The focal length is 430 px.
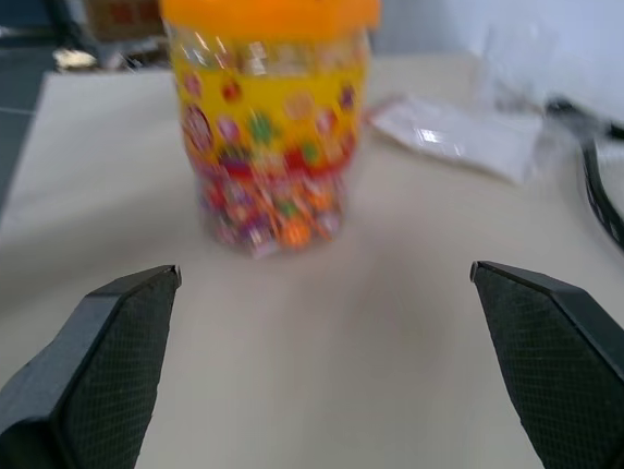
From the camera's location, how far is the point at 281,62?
24.1cm

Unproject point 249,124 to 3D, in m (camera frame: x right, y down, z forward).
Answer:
(-0.038, -0.067, 0.262)

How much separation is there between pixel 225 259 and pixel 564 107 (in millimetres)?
485

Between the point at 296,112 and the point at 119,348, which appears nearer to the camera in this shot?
the point at 119,348

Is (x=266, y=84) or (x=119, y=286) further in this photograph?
(x=266, y=84)

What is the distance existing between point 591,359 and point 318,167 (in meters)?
0.241

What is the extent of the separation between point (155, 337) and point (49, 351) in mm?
25

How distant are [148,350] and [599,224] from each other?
40.5 centimetres

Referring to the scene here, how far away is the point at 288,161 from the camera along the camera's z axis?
28.1cm

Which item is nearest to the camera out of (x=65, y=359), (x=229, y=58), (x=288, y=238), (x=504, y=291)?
(x=65, y=359)

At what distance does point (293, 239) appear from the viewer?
0.325m

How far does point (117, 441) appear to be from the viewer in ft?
0.217

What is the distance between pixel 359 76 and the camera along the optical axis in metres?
0.278

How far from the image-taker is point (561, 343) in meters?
0.070

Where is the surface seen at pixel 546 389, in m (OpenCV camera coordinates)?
(0.040, 0.027, 0.073)

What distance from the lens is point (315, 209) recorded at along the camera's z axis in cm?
31.6

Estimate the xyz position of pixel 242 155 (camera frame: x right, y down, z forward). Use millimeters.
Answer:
(-45, -50, 276)

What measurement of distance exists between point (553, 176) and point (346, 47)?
287 mm

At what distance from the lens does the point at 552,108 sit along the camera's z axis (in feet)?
1.805

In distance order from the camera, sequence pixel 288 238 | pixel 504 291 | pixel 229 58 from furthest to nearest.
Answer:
pixel 288 238 > pixel 229 58 > pixel 504 291

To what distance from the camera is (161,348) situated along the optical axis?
9.0 cm

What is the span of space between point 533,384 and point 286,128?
0.217m
